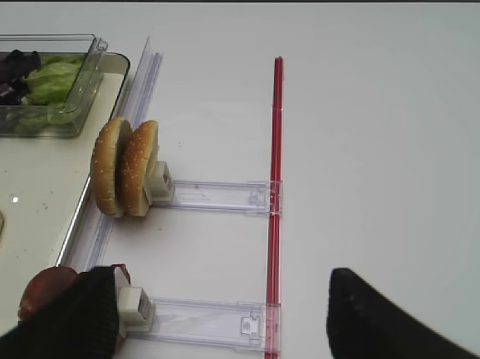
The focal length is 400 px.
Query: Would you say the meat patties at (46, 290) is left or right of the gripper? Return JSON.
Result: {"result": "left"}
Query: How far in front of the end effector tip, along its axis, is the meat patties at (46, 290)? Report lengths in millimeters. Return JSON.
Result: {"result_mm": 145}
